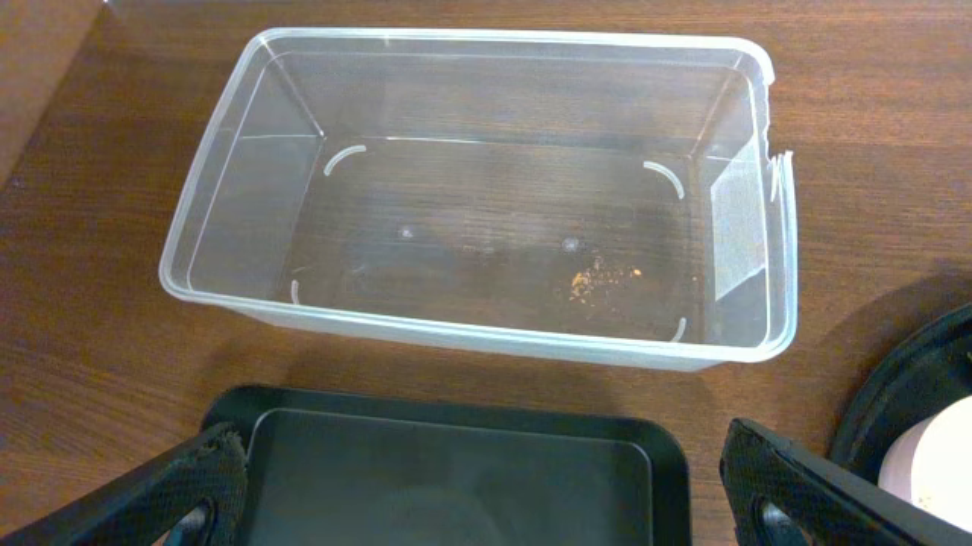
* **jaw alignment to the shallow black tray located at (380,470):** 6.6 centimeters left, then 16.9 centimeters down.
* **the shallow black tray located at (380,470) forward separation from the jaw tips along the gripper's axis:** 14.6 centimeters.
